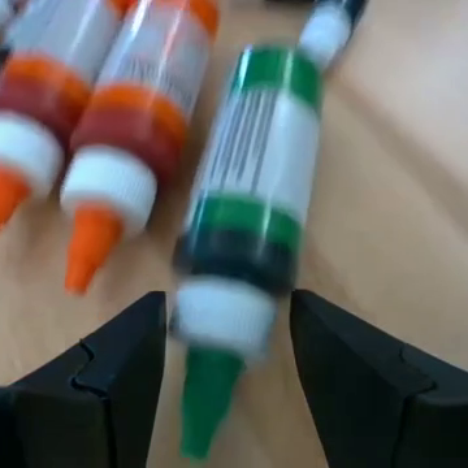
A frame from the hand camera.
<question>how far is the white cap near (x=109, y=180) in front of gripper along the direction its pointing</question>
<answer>The white cap near (x=109, y=180): 2cm.</answer>
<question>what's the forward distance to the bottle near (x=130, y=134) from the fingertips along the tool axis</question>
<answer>About 3cm along the axis.</answer>
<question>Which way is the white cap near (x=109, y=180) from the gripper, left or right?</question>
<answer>Confirmed: left.</answer>
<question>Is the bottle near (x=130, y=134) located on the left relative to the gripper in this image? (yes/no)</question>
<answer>Yes</answer>
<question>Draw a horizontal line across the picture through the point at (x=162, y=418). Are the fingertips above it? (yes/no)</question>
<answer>Yes.</answer>
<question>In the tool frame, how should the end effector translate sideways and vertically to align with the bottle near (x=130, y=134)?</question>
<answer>Go 3cm left and 4cm up.</answer>
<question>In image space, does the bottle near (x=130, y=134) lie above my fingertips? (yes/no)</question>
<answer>Yes.</answer>
